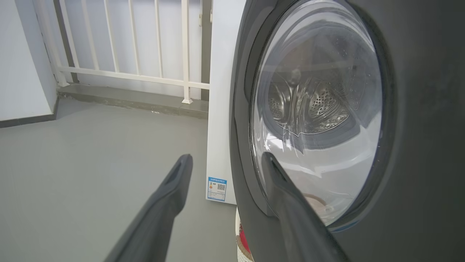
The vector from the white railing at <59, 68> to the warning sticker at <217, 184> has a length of 167 cm.
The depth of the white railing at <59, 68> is 141 cm.
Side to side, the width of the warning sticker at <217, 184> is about 6 cm.
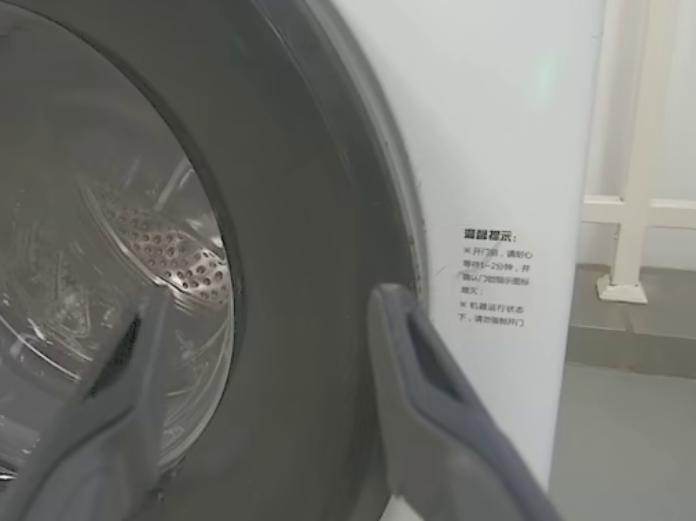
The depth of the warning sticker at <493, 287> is 30 cm.
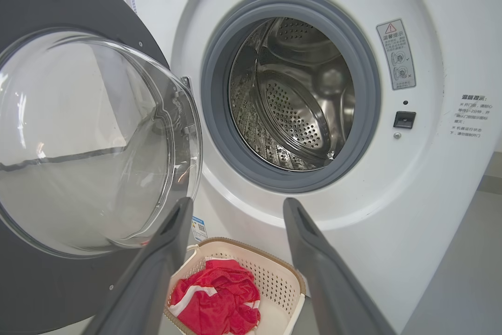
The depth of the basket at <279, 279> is 50 cm.
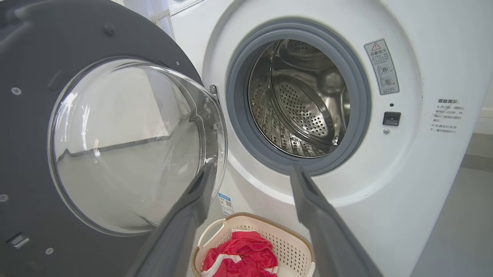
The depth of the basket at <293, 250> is 50 cm.
